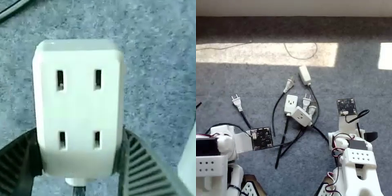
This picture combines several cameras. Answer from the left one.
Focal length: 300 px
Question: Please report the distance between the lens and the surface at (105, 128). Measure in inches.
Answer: Looks like 4.7 inches.

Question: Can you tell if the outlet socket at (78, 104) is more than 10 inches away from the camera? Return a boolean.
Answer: False

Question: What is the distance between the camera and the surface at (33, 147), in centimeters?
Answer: Depth: 11.8 centimeters.

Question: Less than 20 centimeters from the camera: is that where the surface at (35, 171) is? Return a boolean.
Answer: True

